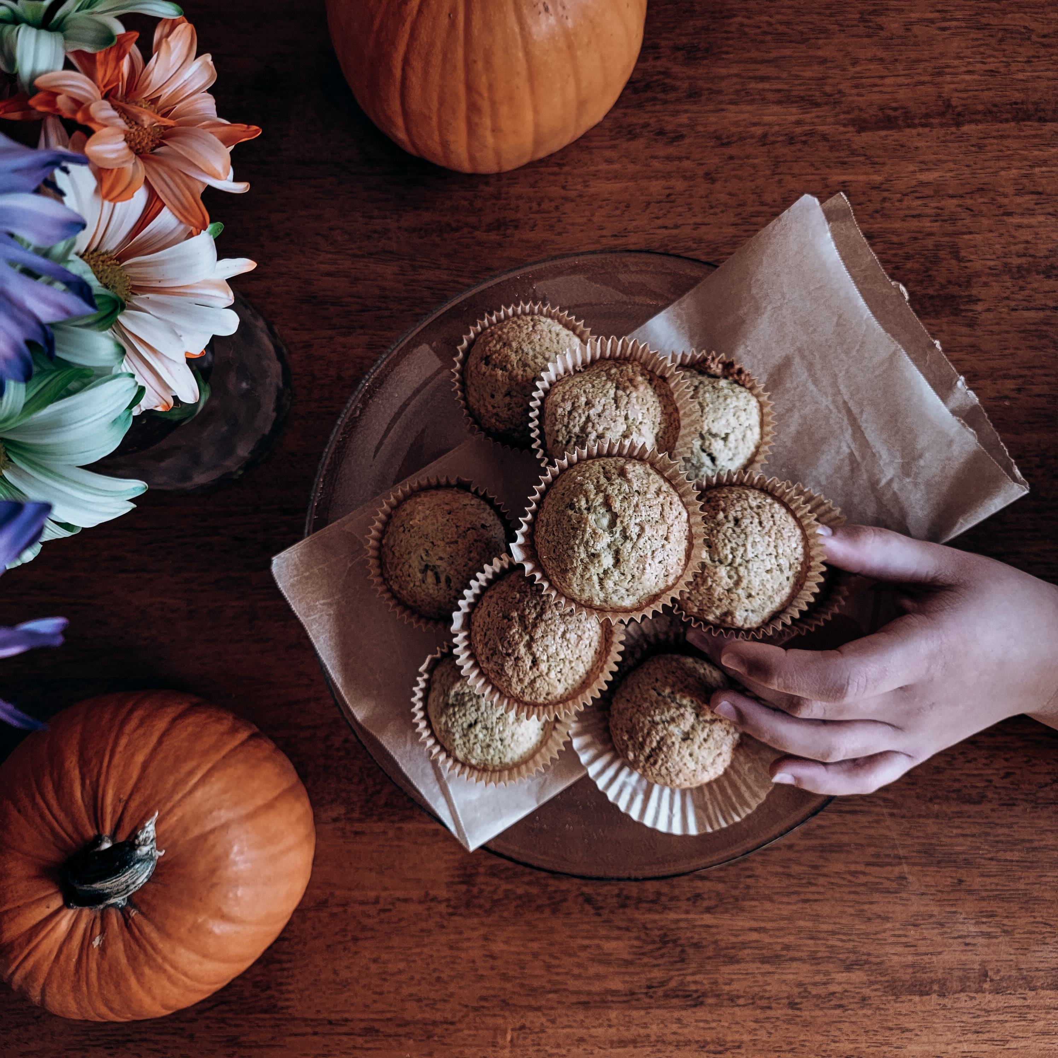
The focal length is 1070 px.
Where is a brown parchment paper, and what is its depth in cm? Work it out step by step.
Position in the image: (405, 647)
Endpoints: (370, 501), (465, 848)
Apparent span = √((465 − 370)² + (848 − 501)²) = 360 px
True span ≈ 14.3 cm
Depth = focal length × true span / apparent span = 1070 × 14.3 / 360 = 42.5 cm
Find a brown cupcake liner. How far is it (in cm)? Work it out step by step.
Position in the image: (655, 796)
Endpoints: (615, 679), (721, 827)
Apparent span = √((721 − 615)² + (827 − 679)²) = 182 px
True span ≈ 7.2 cm
Depth = focal length × true span / apparent span = 1070 × 7.2 / 182 = 42.3 cm
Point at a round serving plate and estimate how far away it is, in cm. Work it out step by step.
Position in the image: (423, 441)
Endpoints: (461, 293), (622, 877)
Apparent span = √((622 − 461)² + (877 − 293)²) = 606 px
True span ≈ 24.5 cm
Depth = focal length × true span / apparent span = 1070 × 24.5 / 606 = 43.3 cm
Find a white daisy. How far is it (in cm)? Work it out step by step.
Position in the image: (146, 291)
Endpoints: (93, 166), (193, 403)
Apparent span = √((193 − 93)² + (403 − 166)²) = 257 px
True span ≈ 7.4 cm
Depth = focal length × true span / apparent span = 1070 × 7.4 / 257 = 30.8 cm
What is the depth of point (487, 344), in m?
0.407
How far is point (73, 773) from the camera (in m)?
0.423
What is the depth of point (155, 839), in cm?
41.4
